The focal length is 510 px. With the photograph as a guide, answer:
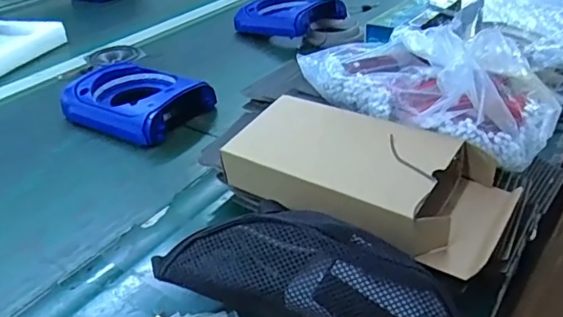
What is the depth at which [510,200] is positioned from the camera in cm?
49.9

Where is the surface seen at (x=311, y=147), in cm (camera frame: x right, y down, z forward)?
(3.2, -1.1, 54.8)

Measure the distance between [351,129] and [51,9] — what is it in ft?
3.682

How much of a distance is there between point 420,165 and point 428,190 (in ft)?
0.119

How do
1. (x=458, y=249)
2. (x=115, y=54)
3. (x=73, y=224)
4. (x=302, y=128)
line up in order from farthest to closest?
(x=115, y=54), (x=73, y=224), (x=302, y=128), (x=458, y=249)

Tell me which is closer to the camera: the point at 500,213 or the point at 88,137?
the point at 500,213

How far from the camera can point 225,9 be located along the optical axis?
45.43 inches

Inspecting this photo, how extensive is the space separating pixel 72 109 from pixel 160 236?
347mm

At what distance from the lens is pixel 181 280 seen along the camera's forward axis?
0.452 meters

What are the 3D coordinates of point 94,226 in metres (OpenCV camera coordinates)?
(-0.234, 0.085, 0.646)

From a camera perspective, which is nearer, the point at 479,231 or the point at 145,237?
the point at 479,231

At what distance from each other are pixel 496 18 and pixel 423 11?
0.190m

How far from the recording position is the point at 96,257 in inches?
22.74

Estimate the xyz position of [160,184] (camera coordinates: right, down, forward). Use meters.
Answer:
(-0.165, 0.035, 0.698)

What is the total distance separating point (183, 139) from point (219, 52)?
1.233 feet

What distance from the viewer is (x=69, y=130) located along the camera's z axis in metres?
0.851

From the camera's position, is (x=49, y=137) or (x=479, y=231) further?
(x=49, y=137)

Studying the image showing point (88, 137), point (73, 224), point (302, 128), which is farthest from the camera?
point (88, 137)

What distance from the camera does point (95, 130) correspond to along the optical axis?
0.839 m

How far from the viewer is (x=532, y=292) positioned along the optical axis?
2.874ft

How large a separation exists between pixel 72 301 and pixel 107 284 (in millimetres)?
37

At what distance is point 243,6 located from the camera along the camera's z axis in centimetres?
112.6

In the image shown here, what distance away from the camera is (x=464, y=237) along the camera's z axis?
0.487 m
